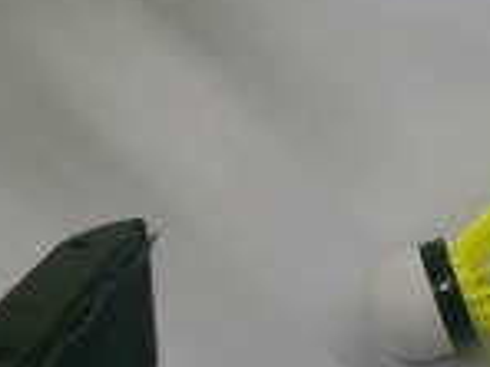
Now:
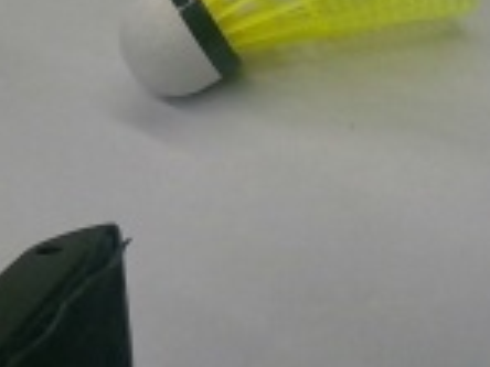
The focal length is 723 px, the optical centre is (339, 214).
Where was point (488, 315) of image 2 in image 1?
out of view
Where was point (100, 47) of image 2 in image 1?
[318, 240]
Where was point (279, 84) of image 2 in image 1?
out of view
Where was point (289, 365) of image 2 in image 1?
out of view
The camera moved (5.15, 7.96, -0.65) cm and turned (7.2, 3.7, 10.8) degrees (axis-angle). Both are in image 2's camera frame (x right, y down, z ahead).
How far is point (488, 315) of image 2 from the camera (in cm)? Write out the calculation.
Match in image 1: out of view, so can't triangulate
Depth by eye ~ 13.4 cm
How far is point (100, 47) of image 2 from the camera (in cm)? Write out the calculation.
Match in image 1: (318, 240)
Lens distortion: small
With the camera's turn undone = (318, 240) rotated by (-7.2, -3.7, -10.8) degrees = (285, 340)
Parallax in y = 340 - 47 = 293 px
Pixels from centre = 340 - 214 = 126 px
Depth = (focal length * move down - pixels from centre * move ahead) / parallax = (723 * 7.96 - 126 * (-0.65)) / 293 = (5755.08 - (-81.9)) / 293 = 5836.98 / 293 = 19.9 cm
